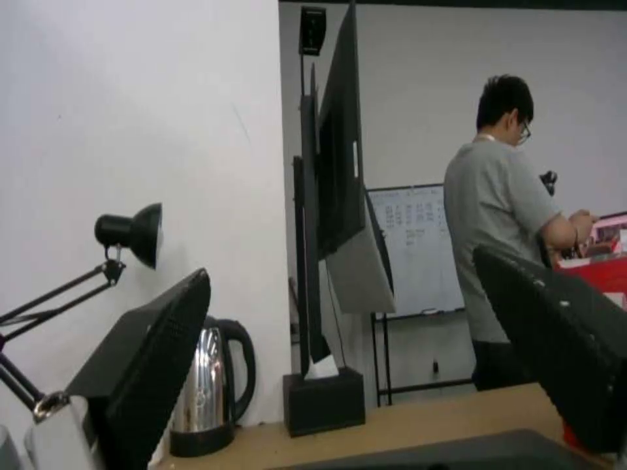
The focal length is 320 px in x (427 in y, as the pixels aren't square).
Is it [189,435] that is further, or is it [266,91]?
[266,91]

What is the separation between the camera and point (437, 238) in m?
2.84

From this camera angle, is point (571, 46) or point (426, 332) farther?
point (571, 46)

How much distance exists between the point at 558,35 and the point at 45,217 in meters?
4.57

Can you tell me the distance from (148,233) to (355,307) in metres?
1.67

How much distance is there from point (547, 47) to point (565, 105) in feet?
1.69

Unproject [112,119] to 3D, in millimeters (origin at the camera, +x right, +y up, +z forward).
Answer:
(-575, 262, 889)

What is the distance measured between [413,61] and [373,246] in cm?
213.7

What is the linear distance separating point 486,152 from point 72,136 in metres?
1.44

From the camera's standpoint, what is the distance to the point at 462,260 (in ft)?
4.55

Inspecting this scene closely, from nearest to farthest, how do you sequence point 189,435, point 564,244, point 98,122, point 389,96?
1. point 189,435
2. point 98,122
3. point 564,244
4. point 389,96

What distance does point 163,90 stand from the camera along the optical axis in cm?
91.3

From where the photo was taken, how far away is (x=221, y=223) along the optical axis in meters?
0.91

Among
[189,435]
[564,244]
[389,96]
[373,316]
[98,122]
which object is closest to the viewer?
[189,435]

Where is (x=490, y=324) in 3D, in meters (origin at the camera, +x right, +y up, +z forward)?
(0.715, -0.252, 1.273)

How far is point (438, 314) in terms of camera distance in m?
2.84

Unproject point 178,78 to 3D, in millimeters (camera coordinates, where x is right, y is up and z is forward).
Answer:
(-399, 361, 922)

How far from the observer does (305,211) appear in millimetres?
1063

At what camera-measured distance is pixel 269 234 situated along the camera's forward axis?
0.92 meters

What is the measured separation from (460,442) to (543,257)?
0.84m

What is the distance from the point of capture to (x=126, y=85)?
2.956 feet

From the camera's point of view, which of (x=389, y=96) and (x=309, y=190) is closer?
(x=309, y=190)

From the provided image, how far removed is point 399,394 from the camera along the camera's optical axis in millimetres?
2931
